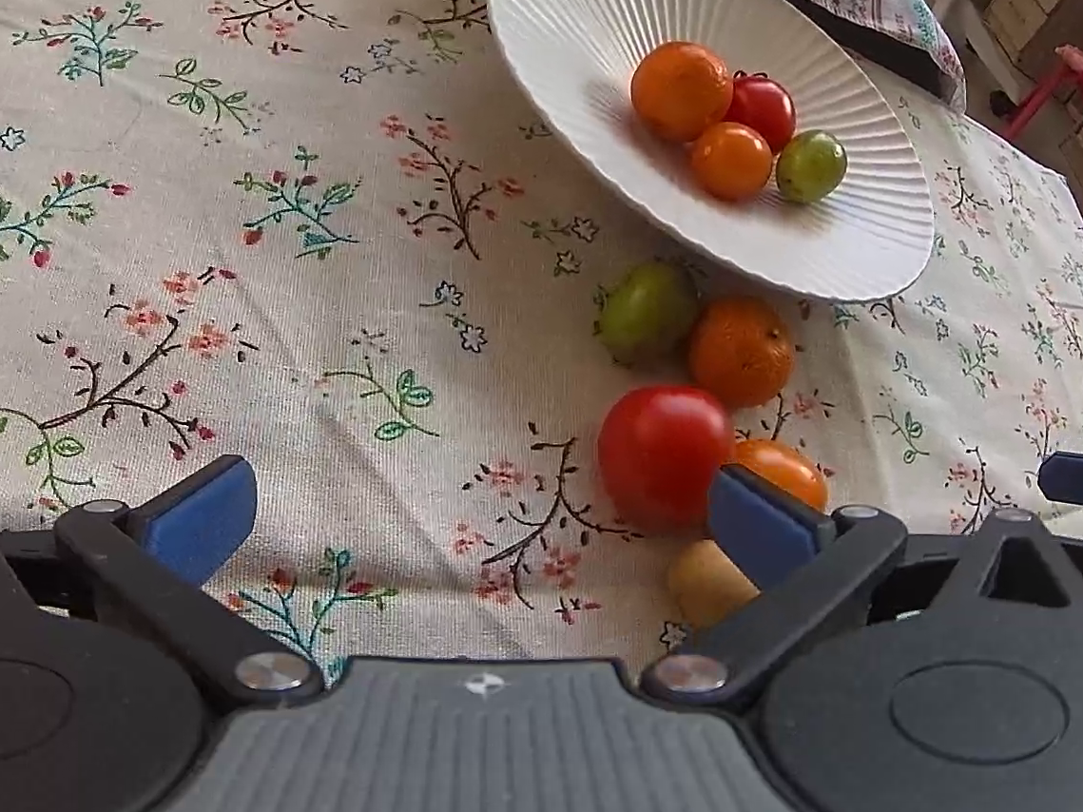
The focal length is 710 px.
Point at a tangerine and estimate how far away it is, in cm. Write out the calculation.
Position in the image: (681, 87)
Edge pixels: (646, 55), (714, 123)
Apparent size = sqrt((714 - 646)^2 + (123 - 55)^2) = 96 px
True size: about 3.7 cm
Depth = focal length * true size / apparent size = 710 * 3.7 / 96 = 27.4 cm
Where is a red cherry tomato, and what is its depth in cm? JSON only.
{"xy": [665, 439], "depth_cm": 18.2}
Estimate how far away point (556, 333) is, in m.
0.22
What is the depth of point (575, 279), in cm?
23.5
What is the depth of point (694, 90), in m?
0.26
